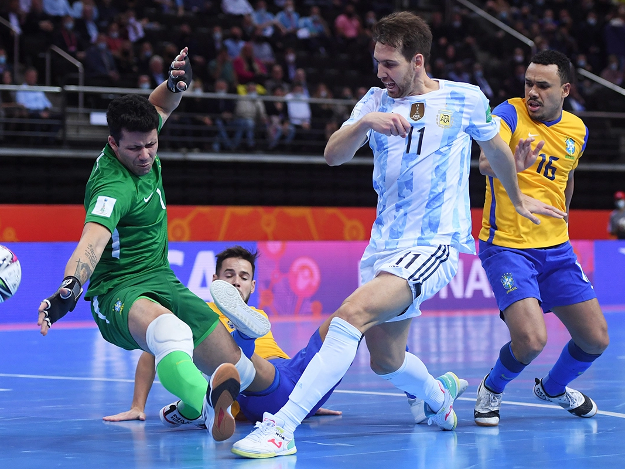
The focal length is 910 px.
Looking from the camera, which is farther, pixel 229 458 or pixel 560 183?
pixel 560 183

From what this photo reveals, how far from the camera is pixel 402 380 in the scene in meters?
5.08

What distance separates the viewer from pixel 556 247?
5.71m

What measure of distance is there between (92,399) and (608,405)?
3.50 meters

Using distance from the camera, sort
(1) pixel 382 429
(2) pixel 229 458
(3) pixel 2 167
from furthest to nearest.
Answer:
(3) pixel 2 167 → (1) pixel 382 429 → (2) pixel 229 458

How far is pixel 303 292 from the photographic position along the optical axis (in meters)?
13.2

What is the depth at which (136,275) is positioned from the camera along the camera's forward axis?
4.89 metres

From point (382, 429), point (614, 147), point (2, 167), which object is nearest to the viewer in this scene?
point (382, 429)

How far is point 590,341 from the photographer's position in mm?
5638

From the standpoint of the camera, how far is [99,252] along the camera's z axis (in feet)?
14.7

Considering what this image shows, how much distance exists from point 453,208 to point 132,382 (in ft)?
11.0

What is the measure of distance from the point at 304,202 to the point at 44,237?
16.7 ft

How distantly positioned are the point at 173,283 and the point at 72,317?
24.6 ft

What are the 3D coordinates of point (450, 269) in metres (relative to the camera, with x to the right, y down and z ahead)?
(0.73, 0.19, 4.82)

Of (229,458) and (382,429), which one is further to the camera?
(382,429)

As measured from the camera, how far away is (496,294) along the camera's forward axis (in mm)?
5568

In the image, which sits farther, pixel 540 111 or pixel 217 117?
pixel 217 117

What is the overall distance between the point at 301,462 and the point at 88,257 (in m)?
1.42

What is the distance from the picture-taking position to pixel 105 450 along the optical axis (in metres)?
4.59

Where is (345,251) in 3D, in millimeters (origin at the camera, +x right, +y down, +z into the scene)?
(489, 258, 13585)

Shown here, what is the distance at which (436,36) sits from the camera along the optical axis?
1981 cm

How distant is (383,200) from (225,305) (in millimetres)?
1021

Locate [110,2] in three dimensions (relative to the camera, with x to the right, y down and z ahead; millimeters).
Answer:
(-3601, -4128, 16193)
